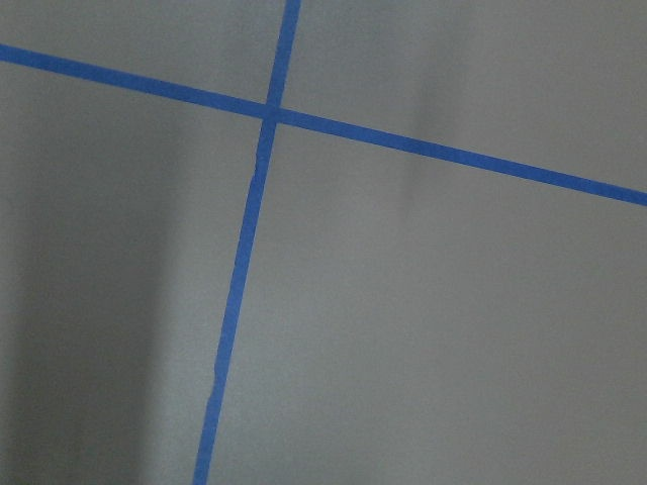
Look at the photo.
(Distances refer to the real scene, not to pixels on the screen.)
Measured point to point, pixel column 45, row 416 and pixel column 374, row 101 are 31 cm apart.
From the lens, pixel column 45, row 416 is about 31 cm away.
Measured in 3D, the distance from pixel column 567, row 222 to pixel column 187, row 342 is 29 cm.
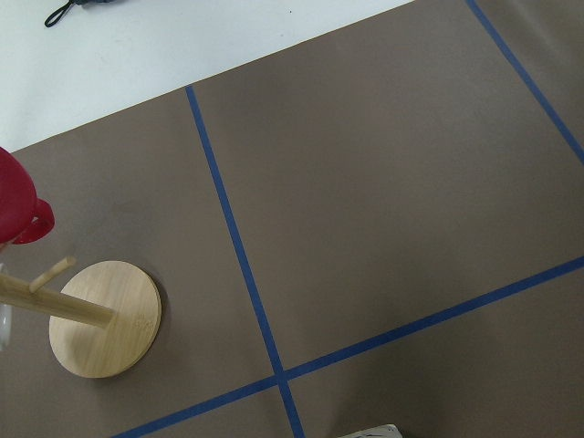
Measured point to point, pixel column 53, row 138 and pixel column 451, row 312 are 55 cm apart.
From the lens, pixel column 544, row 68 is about 52 cm away.
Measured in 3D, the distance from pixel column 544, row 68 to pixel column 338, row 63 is 26 cm.
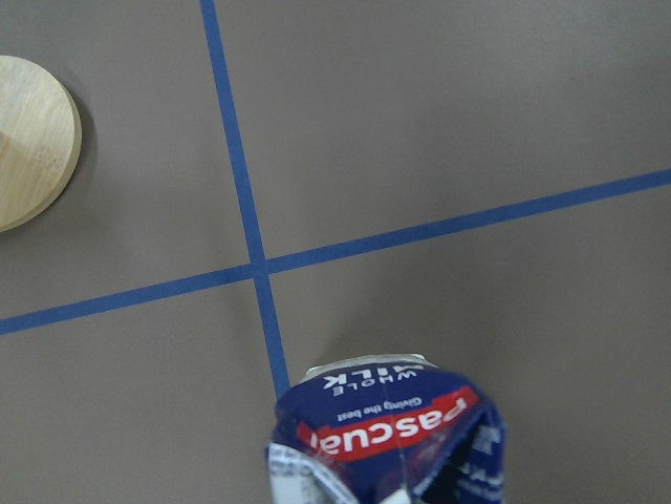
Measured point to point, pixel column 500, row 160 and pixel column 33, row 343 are 33 cm apart.
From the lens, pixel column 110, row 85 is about 35 cm away.
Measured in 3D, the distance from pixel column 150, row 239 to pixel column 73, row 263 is 5 cm.
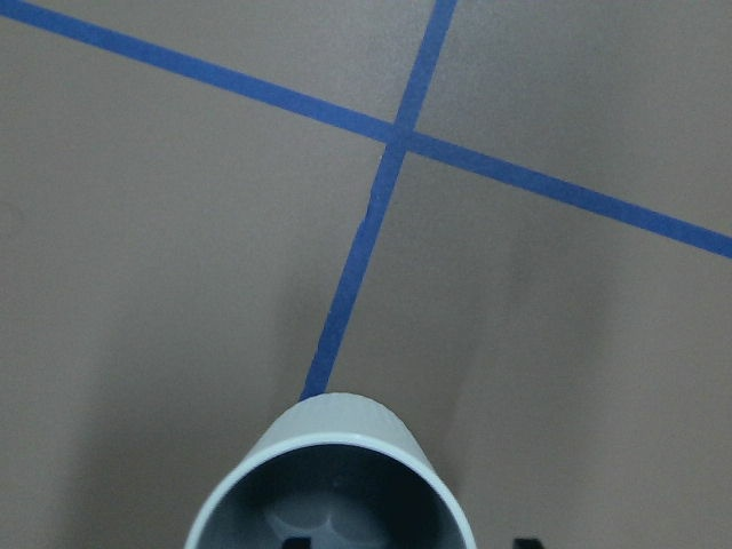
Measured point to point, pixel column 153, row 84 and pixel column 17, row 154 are 7 cm apart.
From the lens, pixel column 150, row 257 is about 24 cm away.
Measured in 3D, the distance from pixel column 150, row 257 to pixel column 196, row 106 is 7 cm.
